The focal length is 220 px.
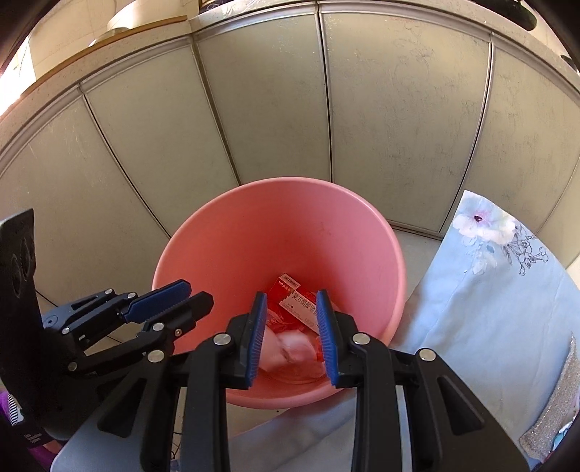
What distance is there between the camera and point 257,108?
57.3 centimetres

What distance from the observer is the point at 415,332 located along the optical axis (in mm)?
130

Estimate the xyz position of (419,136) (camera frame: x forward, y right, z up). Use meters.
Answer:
(0.451, 0.324, 0.259)

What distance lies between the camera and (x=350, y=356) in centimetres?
7.1

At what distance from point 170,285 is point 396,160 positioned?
596 mm

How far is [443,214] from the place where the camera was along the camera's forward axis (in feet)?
1.935

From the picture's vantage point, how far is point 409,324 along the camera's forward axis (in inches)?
5.45

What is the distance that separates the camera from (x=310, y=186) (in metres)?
0.237

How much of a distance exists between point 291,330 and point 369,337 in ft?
0.886

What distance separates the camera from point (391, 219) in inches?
27.78

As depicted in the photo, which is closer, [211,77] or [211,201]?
[211,201]

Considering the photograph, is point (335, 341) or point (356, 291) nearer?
point (335, 341)

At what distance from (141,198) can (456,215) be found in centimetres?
64.4

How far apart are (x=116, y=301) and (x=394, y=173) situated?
660 mm

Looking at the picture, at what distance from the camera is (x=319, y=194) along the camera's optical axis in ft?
0.785

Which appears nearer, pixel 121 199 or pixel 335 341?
pixel 335 341

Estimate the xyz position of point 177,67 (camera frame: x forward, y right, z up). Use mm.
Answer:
(426, -318, 480)

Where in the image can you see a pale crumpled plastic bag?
(286, 348)
